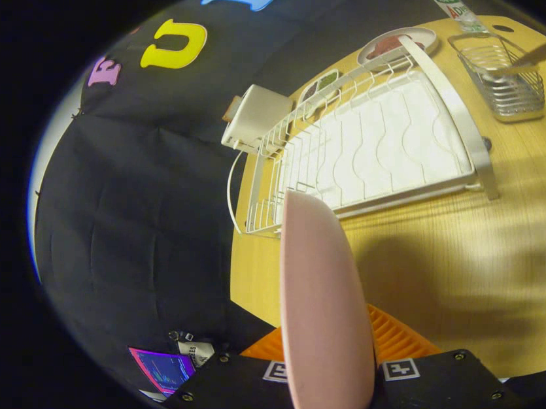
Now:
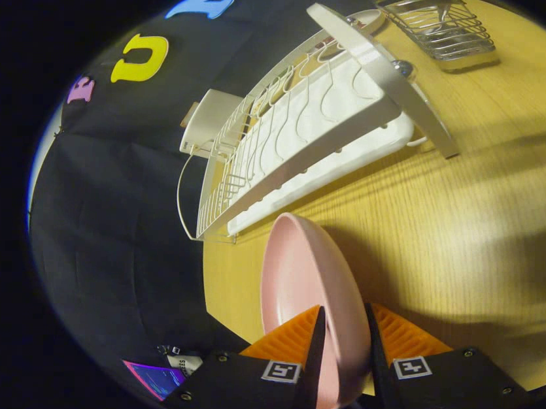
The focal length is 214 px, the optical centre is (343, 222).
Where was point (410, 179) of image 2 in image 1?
[462, 210]
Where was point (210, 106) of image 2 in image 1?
[254, 103]
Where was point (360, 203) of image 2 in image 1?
[420, 222]
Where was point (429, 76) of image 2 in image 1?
[484, 121]
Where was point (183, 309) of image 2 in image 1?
[202, 295]
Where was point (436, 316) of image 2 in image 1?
[467, 309]
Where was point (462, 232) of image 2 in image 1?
[493, 252]
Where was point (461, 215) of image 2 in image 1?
[493, 241]
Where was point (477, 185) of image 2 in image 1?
[507, 221]
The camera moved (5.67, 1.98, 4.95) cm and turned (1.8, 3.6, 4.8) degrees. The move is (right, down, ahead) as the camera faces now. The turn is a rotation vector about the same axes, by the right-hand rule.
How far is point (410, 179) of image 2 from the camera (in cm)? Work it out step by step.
In image 1: (462, 210)
Lens distortion: too large to triangulate
Estimated depth ≈ 15.5 cm
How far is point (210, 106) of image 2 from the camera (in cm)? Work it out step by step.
In image 1: (254, 103)
Lens distortion: too large to triangulate
Estimated depth ≈ 40.7 cm
